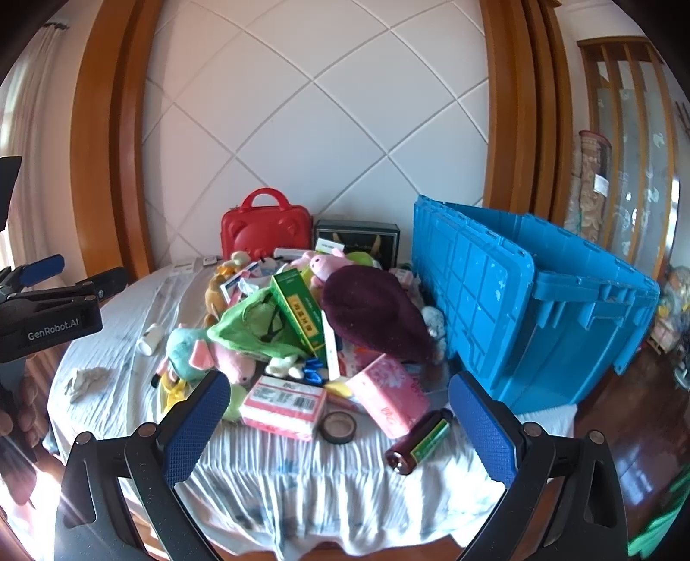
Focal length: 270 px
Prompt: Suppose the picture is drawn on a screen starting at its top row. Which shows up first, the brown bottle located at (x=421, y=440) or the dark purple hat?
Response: The dark purple hat

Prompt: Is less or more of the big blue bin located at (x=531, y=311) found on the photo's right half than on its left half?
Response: More

